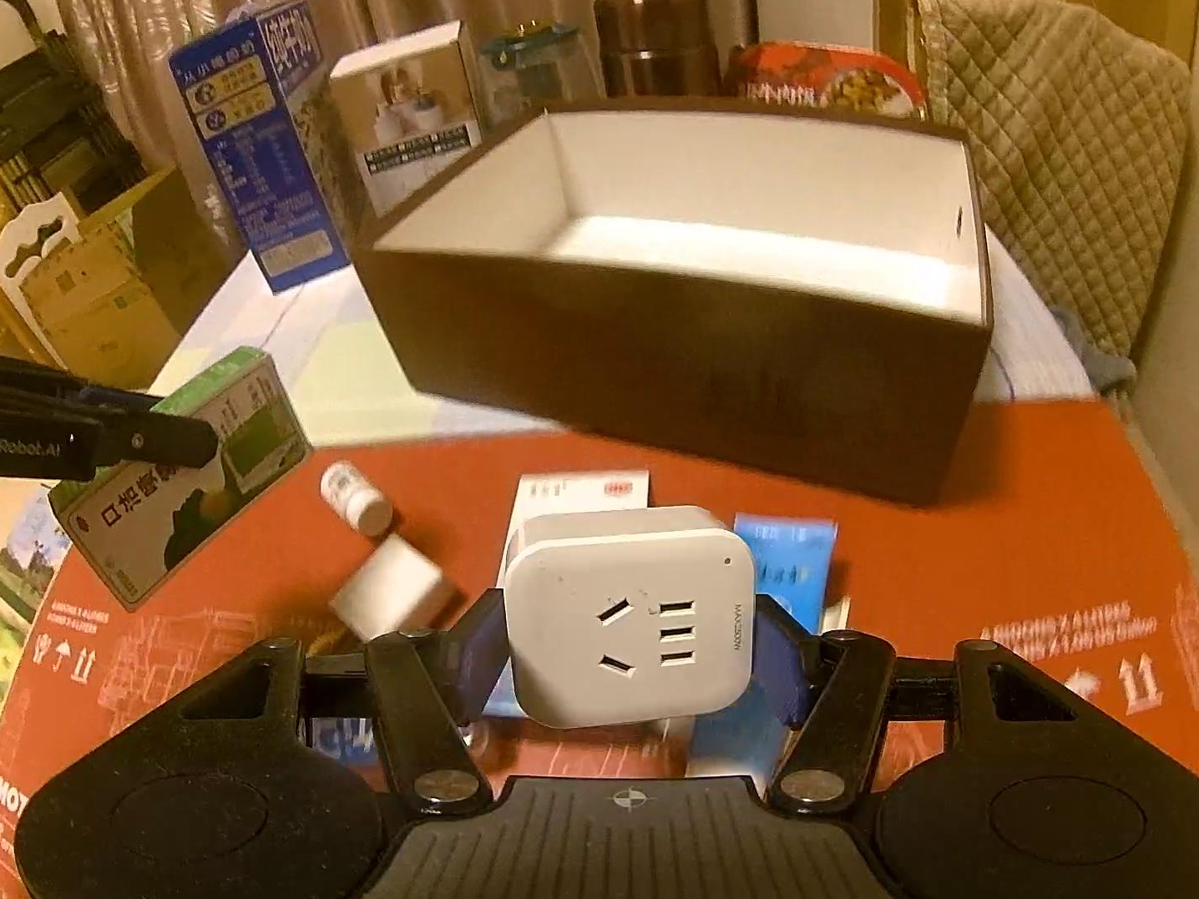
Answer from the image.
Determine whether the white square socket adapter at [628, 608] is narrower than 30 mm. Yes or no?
no
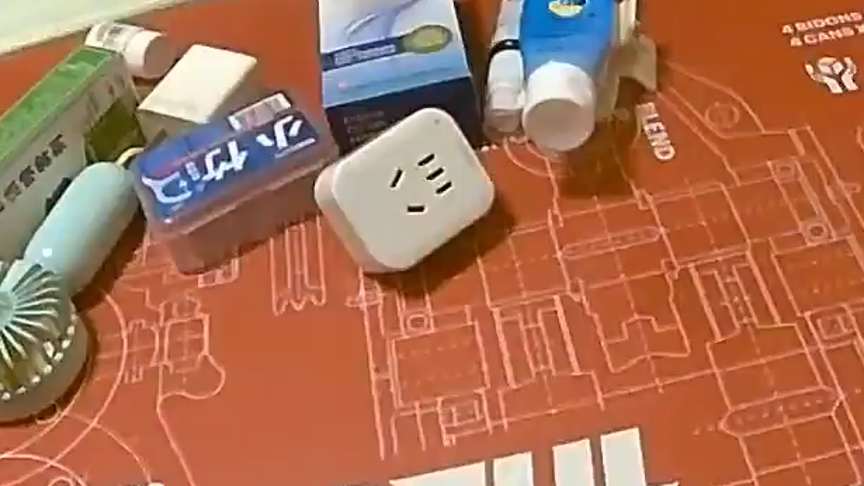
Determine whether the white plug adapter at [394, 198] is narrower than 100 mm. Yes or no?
yes
